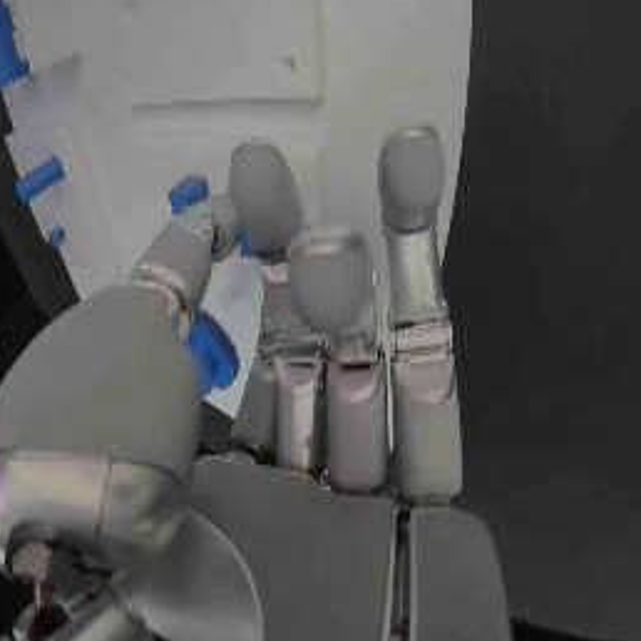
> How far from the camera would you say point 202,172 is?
Approximately 14.7 centimetres.
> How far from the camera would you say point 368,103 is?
Approximately 11.2 centimetres.
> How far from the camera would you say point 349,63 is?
Approximately 10.6 centimetres.
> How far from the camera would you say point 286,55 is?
Approximately 10.5 centimetres.
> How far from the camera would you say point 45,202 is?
Approximately 23.4 centimetres.
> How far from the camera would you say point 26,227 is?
Approximately 32.9 centimetres.
